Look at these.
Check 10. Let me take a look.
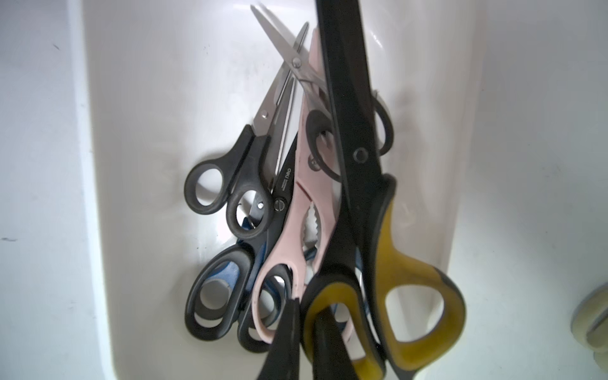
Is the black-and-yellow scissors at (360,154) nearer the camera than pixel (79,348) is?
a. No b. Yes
b. Yes

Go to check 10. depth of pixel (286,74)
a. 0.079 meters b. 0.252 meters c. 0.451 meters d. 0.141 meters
d. 0.141 meters

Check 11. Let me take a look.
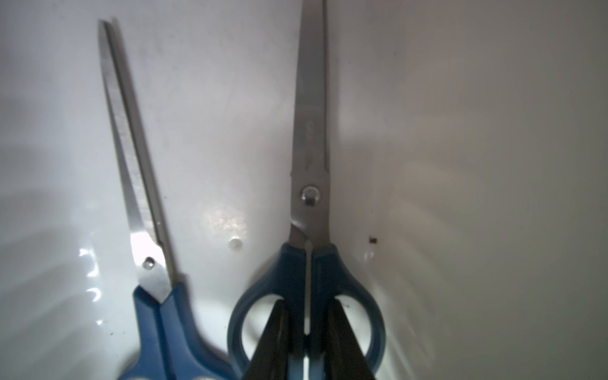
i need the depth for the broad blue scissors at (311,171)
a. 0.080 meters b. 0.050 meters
a. 0.080 meters

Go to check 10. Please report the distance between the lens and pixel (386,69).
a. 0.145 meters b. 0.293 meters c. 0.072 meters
a. 0.145 meters

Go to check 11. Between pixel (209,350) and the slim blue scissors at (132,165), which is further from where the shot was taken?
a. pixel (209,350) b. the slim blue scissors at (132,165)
a. pixel (209,350)

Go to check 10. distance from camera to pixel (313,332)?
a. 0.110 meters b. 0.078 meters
b. 0.078 meters

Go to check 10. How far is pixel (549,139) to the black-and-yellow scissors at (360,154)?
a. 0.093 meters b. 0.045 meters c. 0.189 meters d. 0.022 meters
c. 0.189 meters

